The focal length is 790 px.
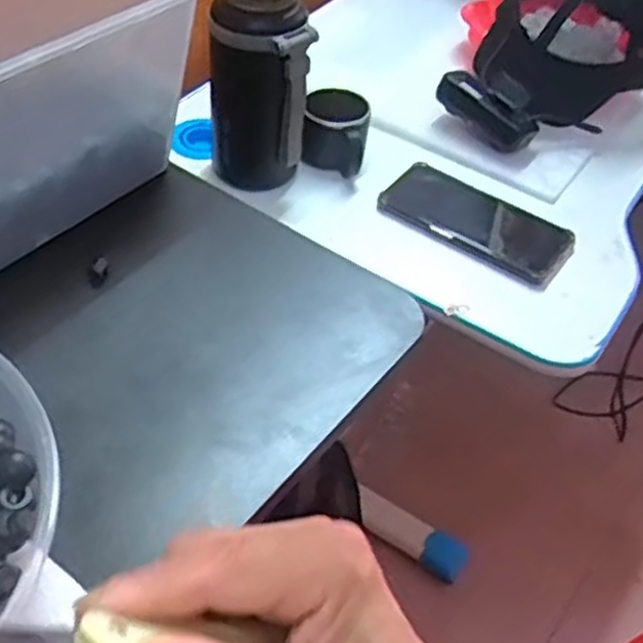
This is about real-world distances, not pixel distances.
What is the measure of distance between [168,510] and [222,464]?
37 mm

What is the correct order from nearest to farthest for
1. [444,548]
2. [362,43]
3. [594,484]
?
1. [362,43]
2. [444,548]
3. [594,484]

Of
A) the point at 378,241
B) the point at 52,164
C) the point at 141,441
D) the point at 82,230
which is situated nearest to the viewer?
the point at 141,441

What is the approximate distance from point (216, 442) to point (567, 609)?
1.283m

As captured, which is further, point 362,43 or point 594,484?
point 594,484

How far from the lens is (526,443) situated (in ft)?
4.497

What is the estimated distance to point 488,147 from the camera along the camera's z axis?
2.462ft

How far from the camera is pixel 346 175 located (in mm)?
725

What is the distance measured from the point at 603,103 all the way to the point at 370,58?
243 mm

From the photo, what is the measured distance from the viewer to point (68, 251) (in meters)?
0.508

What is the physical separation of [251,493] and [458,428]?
1.024 metres

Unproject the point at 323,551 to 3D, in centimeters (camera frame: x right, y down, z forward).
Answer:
(0.0, 7.2, 24.9)

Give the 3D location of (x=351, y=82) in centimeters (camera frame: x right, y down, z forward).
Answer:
(3.2, -25.5, 83.7)

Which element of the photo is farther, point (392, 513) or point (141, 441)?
point (392, 513)

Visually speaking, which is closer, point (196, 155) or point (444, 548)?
point (196, 155)

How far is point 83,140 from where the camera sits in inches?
18.74

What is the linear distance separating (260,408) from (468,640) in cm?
126.6

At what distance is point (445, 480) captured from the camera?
55.99 inches

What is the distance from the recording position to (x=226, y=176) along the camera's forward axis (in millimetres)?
704

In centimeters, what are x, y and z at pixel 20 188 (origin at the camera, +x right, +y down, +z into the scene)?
(-17.4, -7.7, 44.9)

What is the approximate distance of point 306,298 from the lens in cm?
49.8

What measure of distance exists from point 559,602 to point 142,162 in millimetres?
1275

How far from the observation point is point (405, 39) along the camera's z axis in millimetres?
846
